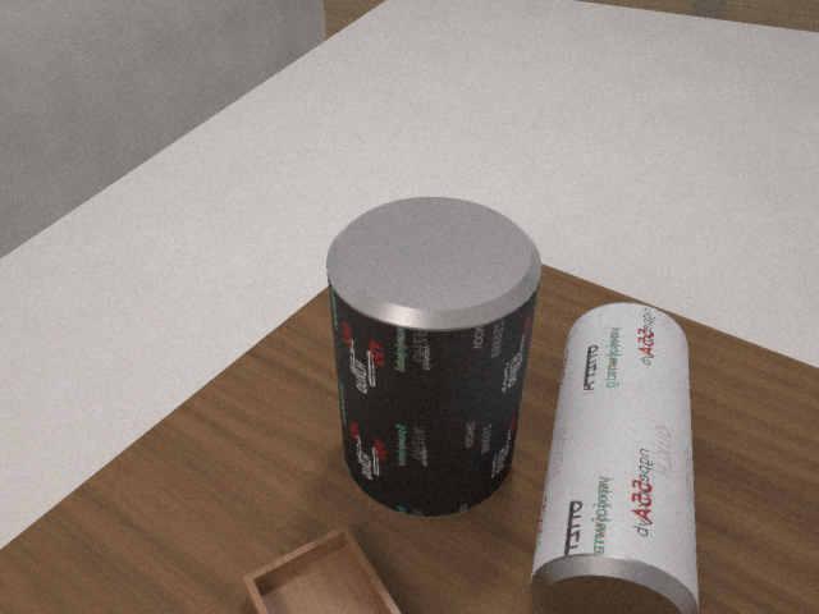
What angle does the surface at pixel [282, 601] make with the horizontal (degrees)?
0°
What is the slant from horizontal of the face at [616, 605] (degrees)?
90°
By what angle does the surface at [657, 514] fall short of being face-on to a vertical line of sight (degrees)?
20°
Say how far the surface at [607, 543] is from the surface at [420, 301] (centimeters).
9.5 cm
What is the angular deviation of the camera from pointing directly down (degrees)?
50°
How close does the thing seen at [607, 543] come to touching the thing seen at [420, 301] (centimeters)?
1.4 cm
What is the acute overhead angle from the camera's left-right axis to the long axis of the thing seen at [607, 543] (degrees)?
75°
